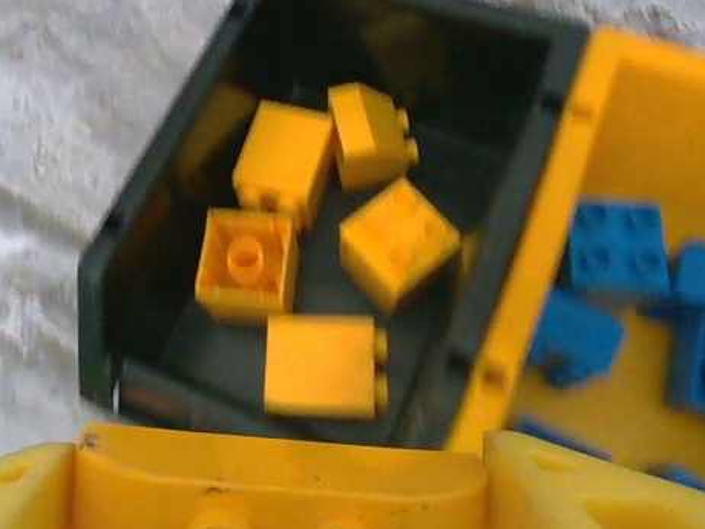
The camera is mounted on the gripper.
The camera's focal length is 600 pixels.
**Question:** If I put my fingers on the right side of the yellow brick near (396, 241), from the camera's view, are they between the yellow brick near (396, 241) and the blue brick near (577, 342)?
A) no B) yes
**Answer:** B) yes

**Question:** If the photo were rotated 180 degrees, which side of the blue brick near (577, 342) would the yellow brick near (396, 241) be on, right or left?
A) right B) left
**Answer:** A) right

